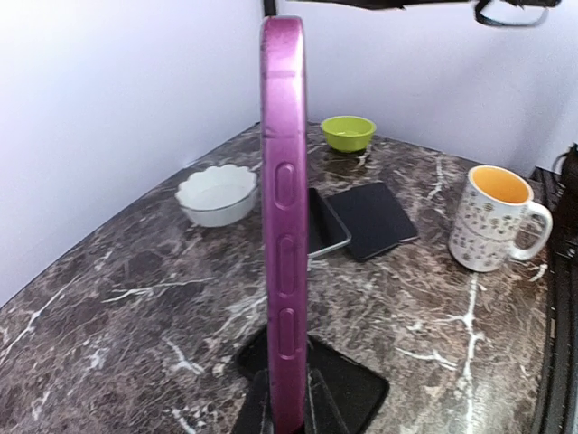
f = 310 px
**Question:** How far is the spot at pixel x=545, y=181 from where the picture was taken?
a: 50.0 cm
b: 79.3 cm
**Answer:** a

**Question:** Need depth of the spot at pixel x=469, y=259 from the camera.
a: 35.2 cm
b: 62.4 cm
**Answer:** a

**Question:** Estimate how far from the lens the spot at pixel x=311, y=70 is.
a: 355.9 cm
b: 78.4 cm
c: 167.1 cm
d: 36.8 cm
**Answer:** b

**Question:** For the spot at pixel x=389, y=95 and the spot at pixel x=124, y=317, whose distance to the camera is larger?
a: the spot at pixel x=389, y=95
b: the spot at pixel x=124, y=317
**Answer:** a

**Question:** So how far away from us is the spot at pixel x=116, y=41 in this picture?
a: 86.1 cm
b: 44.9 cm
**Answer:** b

